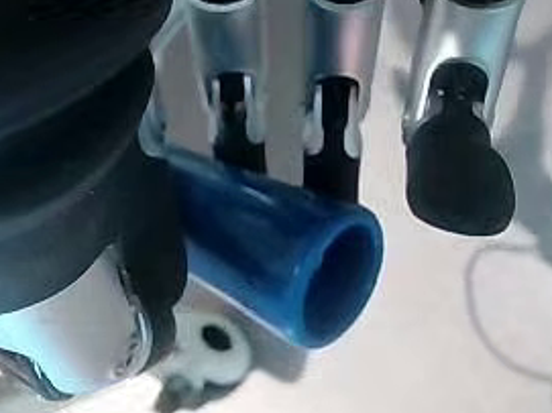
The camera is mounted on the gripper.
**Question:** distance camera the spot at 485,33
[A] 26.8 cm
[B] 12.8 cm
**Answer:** B

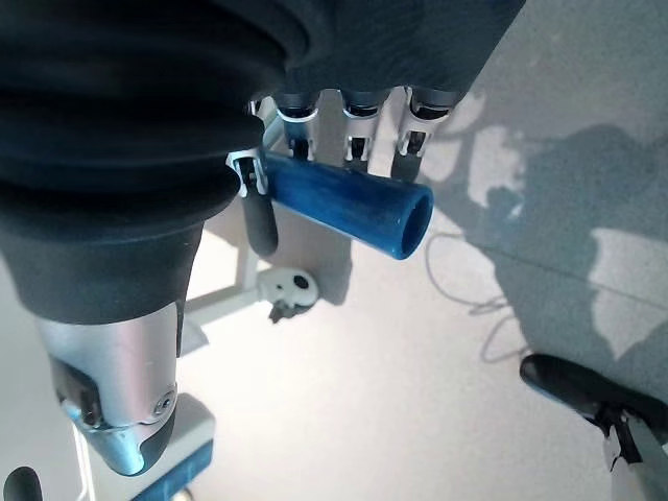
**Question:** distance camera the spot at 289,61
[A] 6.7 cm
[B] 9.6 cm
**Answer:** A

